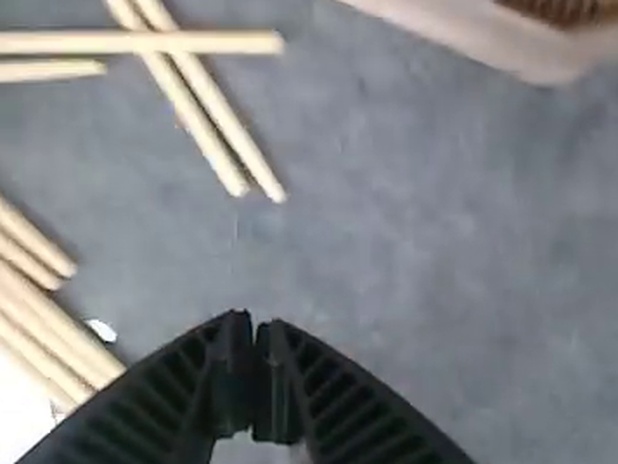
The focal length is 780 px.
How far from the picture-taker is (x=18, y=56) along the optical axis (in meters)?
0.23

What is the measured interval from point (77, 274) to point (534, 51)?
0.489ft

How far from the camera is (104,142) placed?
23.5cm

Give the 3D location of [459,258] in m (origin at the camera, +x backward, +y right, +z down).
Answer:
(-0.242, 0.047, 0.008)

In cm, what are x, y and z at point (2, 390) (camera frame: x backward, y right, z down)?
(-24.3, -9.4, 4.9)

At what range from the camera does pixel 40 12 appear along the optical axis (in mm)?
230

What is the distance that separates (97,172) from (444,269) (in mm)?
110

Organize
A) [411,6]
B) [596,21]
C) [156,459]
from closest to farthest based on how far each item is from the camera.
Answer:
1. [156,459]
2. [596,21]
3. [411,6]

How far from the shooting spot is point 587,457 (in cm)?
25.1

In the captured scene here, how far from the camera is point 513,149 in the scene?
238 millimetres

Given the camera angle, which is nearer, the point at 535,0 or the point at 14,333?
the point at 535,0

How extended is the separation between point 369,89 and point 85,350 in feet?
0.38

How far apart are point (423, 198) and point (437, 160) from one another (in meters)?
0.01

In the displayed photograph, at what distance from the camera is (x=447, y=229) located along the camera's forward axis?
240 mm

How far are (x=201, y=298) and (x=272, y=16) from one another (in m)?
0.09

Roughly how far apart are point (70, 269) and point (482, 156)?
130mm

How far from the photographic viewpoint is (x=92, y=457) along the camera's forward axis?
3.79 inches

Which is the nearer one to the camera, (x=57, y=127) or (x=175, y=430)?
(x=175, y=430)

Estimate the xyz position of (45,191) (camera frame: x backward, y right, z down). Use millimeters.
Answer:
(-236, -79, -12)

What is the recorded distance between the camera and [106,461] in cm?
9.6

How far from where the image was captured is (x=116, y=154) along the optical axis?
0.773ft

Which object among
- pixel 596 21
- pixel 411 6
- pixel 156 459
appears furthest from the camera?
pixel 411 6
